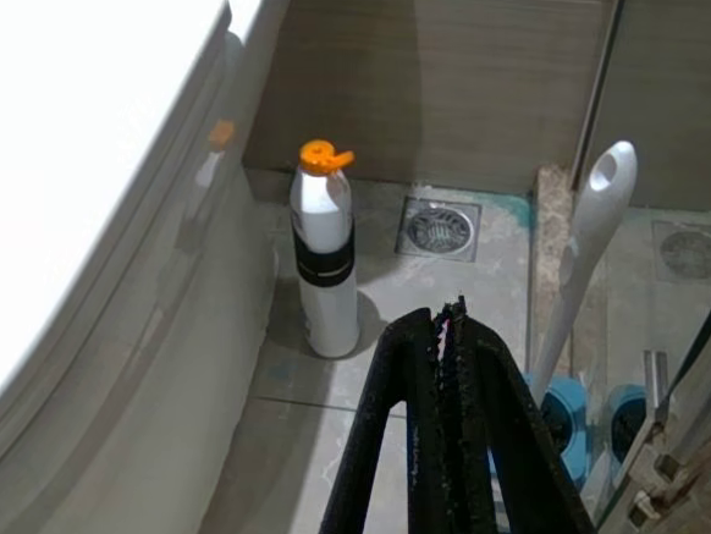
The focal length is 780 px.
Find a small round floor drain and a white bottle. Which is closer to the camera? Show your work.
Small round floor drain: at (435, 226), depth: about 96.9 cm
White bottle: at (321, 190), depth: about 68.4 cm
Compare the depths: 68.4 < 96.9
Closer: white bottle
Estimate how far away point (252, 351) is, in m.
0.855
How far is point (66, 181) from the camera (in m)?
0.414
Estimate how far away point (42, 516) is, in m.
0.425
